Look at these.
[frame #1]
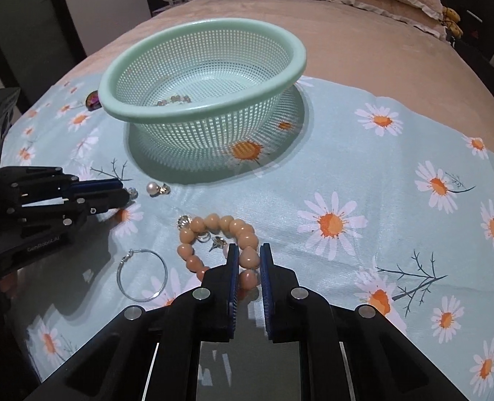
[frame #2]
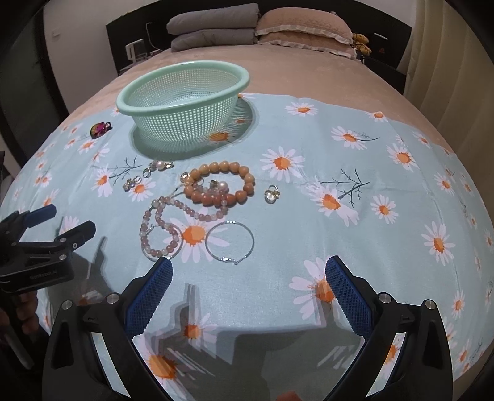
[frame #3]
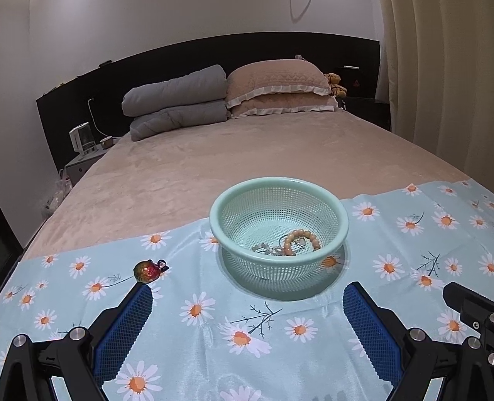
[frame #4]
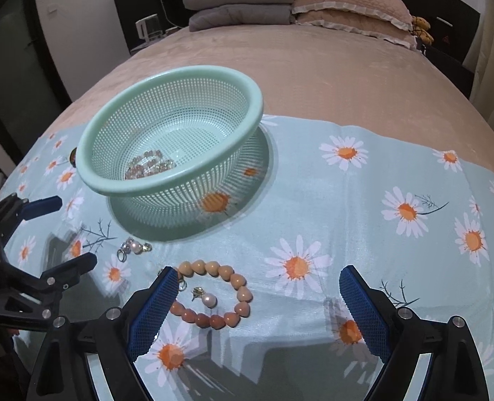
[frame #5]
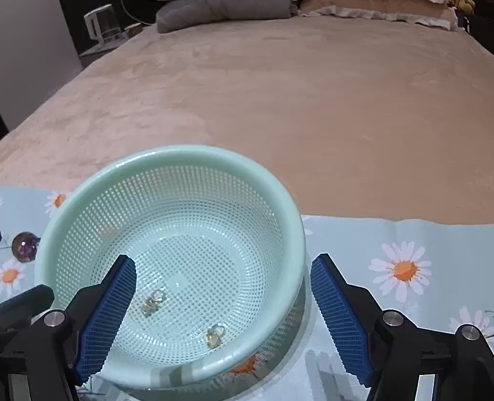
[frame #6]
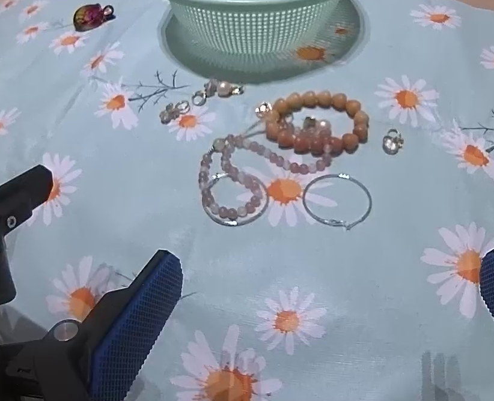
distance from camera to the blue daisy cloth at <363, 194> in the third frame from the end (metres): 0.195
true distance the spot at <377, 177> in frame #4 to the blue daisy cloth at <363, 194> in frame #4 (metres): 0.033
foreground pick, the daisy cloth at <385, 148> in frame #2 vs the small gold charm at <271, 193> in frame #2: small gold charm
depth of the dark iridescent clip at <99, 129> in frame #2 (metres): 0.291
